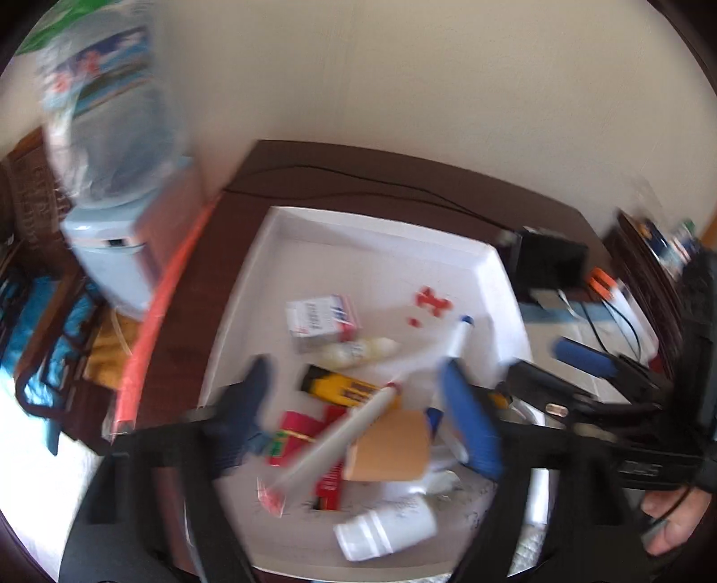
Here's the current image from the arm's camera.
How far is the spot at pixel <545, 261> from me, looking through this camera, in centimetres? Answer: 28 centimeters
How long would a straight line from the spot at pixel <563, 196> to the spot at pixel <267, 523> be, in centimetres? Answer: 89 centimeters
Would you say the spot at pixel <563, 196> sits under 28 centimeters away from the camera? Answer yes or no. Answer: No
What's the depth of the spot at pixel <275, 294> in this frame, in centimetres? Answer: 25 centimeters
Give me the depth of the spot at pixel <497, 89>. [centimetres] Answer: 39 centimeters
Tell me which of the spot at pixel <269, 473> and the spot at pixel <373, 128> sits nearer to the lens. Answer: The spot at pixel <269, 473>
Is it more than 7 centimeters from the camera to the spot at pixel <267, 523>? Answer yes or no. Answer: Yes
